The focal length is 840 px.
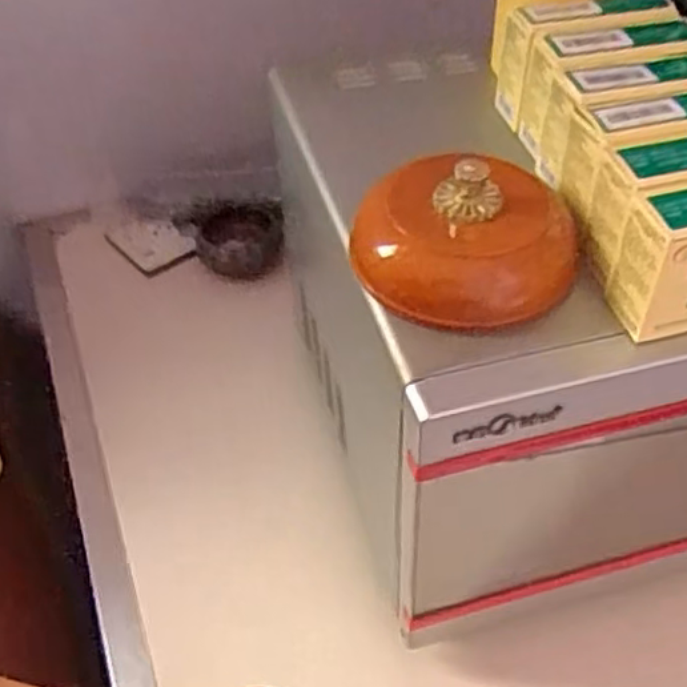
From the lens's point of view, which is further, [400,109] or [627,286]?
[400,109]

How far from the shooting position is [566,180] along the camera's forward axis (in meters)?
0.49

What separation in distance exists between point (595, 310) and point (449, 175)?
4.27 inches

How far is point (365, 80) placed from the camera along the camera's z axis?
0.65 metres

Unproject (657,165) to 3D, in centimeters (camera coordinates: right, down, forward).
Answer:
(16.0, -8.9, 42.7)

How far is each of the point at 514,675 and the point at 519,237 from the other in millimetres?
339

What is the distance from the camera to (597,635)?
1.992ft

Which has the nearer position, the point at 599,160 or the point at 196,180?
the point at 599,160

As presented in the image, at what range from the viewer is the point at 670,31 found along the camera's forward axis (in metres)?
0.53

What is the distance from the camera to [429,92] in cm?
66.4

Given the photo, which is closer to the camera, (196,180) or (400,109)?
(400,109)

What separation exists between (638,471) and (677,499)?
4.0 cm

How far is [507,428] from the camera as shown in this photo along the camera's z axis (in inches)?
16.96

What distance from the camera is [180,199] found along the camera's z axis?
95.1cm

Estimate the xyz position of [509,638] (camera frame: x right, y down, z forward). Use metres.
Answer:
(0.126, 0.223, 0.608)

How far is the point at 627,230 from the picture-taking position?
0.42m

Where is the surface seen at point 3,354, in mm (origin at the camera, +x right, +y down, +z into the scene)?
(-403, 18, 1043)

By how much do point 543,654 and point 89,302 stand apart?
60.3 centimetres

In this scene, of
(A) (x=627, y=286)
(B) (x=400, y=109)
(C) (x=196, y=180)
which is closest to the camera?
(A) (x=627, y=286)

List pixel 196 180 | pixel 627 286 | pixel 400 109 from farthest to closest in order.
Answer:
pixel 196 180 → pixel 400 109 → pixel 627 286

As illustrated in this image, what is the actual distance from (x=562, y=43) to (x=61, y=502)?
0.65m

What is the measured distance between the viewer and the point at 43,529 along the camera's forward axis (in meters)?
0.86

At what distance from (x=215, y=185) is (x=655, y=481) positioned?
0.55 m
